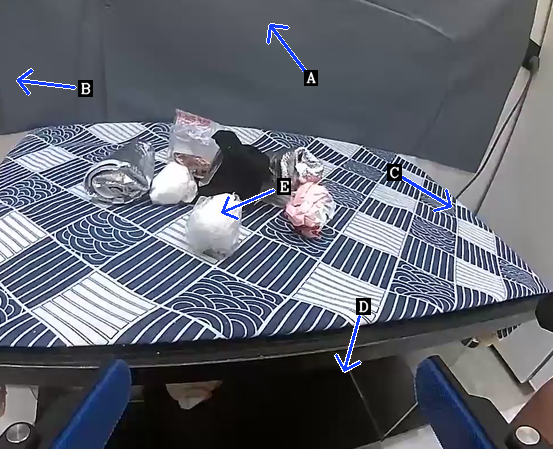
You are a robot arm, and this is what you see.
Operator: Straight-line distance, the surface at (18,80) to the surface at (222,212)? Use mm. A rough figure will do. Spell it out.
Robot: four hundred ninety-nine millimetres
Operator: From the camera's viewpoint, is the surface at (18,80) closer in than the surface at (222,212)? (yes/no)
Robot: no
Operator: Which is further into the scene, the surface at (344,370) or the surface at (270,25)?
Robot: the surface at (344,370)
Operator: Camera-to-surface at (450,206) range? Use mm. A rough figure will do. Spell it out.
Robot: five hundred ninety-six millimetres
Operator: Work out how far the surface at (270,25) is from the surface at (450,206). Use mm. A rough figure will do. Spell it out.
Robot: four hundred fifty-three millimetres
